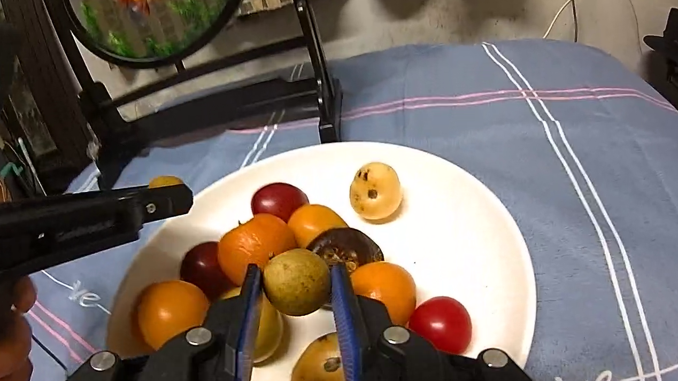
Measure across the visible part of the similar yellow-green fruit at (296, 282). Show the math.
Physical size ≈ 2.5 cm
Endpoints: (292, 249), (301, 316)
Size in pixels = √((301 - 292)² + (316 - 249)²) = 68 px
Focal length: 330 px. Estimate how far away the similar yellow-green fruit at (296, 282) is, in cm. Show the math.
Distance = focal length × physical size / size in pixels = 330 × 2.5 / 68 = 12.1 cm
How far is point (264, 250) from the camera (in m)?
0.169
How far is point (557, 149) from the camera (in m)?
0.206
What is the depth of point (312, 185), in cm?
26.4
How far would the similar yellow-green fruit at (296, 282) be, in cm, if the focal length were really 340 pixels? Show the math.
Distance = focal length × physical size / size in pixels = 340 × 2.5 / 68 = 12.5 cm
